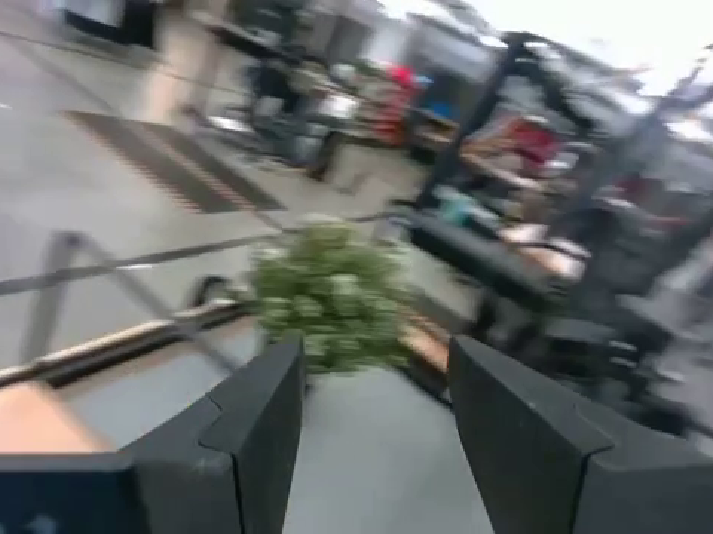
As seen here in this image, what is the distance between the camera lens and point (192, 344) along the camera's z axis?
54.7cm

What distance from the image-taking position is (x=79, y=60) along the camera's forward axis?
4.297 m

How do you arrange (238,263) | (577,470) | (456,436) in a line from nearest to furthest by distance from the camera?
1. (577,470)
2. (456,436)
3. (238,263)

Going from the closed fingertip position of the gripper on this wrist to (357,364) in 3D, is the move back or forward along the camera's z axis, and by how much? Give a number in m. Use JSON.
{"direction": "forward", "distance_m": 0.335}

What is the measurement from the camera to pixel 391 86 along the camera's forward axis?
192.16 inches

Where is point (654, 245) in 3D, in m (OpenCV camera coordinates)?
(0.380, -0.027, 0.631)

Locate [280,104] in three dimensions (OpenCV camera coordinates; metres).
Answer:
(-0.687, -1.449, 4.269)

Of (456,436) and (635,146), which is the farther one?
(635,146)

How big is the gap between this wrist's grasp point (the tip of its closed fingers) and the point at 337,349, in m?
0.326

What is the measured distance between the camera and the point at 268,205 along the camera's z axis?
3339 mm

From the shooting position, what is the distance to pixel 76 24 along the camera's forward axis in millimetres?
4726

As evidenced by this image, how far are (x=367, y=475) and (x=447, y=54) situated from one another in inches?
193.29

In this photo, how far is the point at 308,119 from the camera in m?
4.261

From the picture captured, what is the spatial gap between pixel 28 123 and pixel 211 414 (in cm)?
342.1

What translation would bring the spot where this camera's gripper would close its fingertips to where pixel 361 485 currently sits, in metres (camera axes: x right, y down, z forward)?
(0.000, 0.200, 0.372)

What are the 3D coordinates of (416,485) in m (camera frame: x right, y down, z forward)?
(0.064, 0.236, 0.517)

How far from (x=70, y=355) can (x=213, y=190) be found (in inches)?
111.95

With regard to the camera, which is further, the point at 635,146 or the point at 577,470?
the point at 635,146

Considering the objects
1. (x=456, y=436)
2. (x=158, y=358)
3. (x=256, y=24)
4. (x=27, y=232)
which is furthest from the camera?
(x=256, y=24)

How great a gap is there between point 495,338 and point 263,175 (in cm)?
311.9

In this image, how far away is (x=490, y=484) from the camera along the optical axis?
84 mm

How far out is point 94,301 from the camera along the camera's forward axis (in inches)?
68.08

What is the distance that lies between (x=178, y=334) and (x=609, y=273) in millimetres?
532

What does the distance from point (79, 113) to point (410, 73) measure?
3.058 m

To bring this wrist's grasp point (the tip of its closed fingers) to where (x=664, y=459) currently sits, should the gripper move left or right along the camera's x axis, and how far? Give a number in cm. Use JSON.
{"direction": "right", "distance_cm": 3.0}

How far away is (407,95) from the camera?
490.3 centimetres

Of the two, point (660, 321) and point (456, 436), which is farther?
point (456, 436)
